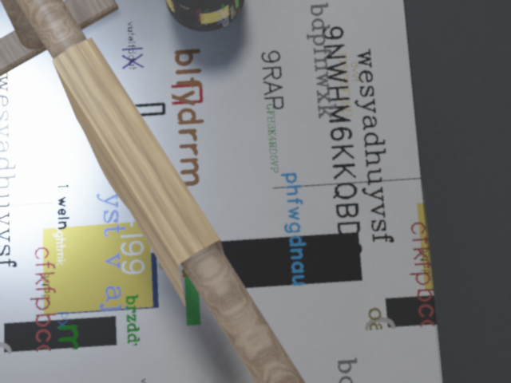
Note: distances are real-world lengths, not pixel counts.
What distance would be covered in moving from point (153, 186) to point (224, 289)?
85mm

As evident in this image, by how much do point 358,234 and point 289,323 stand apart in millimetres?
100

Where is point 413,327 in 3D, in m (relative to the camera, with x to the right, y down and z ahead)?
(0.135, 0.117, 1.259)

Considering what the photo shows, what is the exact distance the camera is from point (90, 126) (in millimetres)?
1005

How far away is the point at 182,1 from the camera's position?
1.282m

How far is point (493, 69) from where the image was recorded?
206.7cm

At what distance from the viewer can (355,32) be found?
133.9cm

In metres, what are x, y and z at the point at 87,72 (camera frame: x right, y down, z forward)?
(-0.115, -0.082, 1.001)

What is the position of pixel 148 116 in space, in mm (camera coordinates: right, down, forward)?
(-96, -67, 1322)

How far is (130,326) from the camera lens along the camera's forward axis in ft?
4.156

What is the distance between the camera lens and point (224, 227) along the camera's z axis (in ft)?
4.232

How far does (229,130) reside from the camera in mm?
1316

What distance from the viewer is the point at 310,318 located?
4.146 ft

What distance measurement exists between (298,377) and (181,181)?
0.498 feet

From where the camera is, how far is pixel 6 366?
126.0 centimetres

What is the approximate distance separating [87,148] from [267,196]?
0.168 m

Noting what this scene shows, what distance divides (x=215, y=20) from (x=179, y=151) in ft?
0.402

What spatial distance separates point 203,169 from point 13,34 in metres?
0.215
